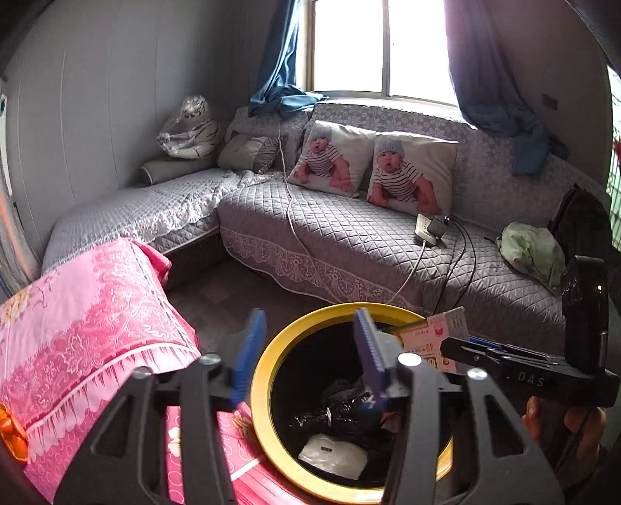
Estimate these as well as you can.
The distance from the camera to the power strip located at column 423, row 229 is 28.7 in.
The distance from the camera to the grey quilted sofa located at column 349, row 241 is 27.8 in.
The distance from the camera to pixel column 134, row 125 is 49.0 in.
The distance from the camera to the box located at column 439, row 338 is 7.6 in.
The distance from the camera to the yellow-rimmed bin located at column 264, row 373 is 9.5 in.
The distance from the camera to pixel column 368, row 125 is 45.1 in.
Comparing pixel column 232, row 163 with pixel column 203, row 274, the object at greater depth is pixel column 232, row 163.
